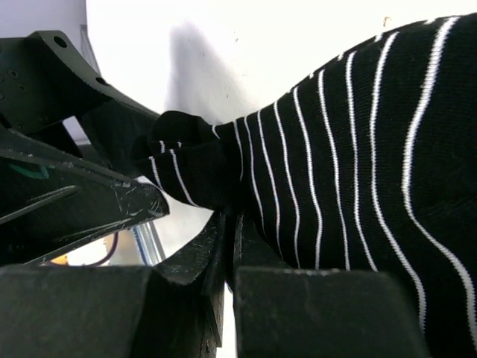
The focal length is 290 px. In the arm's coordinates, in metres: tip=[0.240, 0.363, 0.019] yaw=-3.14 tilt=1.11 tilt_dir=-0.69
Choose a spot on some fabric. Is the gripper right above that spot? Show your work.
Fabric: pixel (353, 171)
Where the gripper would land: (239, 212)
Error right in the image ≈ 0.066 m
Error up in the image ≈ 0.036 m
Image right, in the arm's axes = (cos(yaw), sin(yaw)) = (cos(-3.14), sin(-3.14)) = (-1.000, -0.002)
Image up, in the arm's axes = (-sin(yaw), cos(yaw)) = (0.002, -1.000)
Move = error right * image right + error up * image up = 0.066 * (-1.000, -0.002) + 0.036 * (0.002, -1.000) = (-0.066, -0.036) m
New position = tip + move = (0.240, 0.363) + (-0.066, -0.036) = (0.174, 0.327) m
Distance to move = sqrt((-0.066)^2 + (-0.036)^2) = 0.075 m
Lined up (within 0.02 m)? 0.075 >= 0.02, so no
